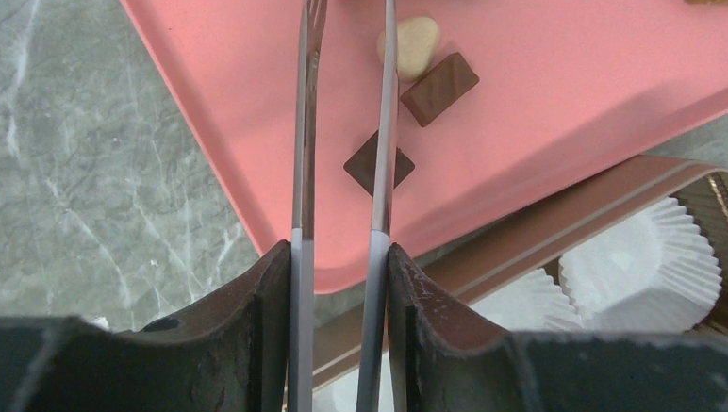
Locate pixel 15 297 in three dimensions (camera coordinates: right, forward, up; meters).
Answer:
(-0.207, 0.237, -0.054)

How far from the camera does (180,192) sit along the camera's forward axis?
226 millimetres

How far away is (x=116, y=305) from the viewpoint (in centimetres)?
23.8

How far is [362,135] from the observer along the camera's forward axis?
0.715ft

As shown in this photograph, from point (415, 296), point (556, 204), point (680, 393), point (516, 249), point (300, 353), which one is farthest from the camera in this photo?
point (556, 204)

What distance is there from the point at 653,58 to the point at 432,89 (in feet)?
0.391

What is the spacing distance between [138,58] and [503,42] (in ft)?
0.630

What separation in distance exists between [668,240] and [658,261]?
0.048 ft

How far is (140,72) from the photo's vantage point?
8.39 inches

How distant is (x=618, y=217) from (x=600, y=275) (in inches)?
2.97

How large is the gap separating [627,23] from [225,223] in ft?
0.785

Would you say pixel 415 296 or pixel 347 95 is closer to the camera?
pixel 415 296

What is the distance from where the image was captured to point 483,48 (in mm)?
210

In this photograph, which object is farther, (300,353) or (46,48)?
(46,48)

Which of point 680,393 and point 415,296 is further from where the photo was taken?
point 415,296

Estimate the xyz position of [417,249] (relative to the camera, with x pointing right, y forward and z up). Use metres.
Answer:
(0.029, 0.224, -0.024)

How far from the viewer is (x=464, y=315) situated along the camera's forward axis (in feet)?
0.274

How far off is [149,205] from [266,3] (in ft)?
0.416

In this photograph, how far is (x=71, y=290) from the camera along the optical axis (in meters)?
0.236

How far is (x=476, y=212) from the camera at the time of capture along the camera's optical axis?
225 mm

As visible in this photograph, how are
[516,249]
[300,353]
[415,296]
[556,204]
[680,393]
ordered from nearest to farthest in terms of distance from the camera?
[680,393], [415,296], [300,353], [516,249], [556,204]

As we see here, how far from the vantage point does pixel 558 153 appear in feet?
0.724

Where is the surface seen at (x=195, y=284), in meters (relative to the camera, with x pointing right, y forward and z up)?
(-0.098, 0.236, -0.046)
